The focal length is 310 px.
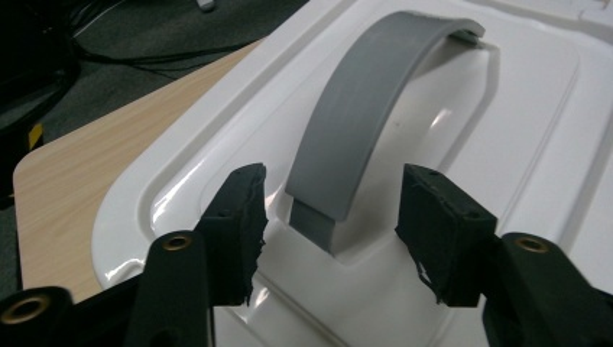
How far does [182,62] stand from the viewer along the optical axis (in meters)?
1.343

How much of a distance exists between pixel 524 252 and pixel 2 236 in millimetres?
1413

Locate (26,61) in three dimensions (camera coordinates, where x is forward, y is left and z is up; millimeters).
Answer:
(1263, 1134, 455)

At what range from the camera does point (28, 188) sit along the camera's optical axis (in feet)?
1.003

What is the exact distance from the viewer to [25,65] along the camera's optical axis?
1.270 metres

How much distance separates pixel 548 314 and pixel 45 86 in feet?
5.925

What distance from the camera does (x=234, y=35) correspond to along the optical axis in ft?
4.552

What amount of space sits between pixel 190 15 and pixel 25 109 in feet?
2.669

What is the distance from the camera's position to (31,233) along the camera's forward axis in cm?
28.1

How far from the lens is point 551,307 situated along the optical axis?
0.049 meters

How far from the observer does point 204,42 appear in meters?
1.387

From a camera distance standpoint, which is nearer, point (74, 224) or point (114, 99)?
point (74, 224)

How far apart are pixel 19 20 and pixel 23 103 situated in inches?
13.08

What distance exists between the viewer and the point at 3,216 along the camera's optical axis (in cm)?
105.0

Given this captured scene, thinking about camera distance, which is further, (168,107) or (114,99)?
(114,99)

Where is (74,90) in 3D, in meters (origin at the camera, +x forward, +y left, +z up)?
(1.333, 0.995, 0.358)

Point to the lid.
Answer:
[447, 109]

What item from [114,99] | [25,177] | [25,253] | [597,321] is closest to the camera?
[597,321]
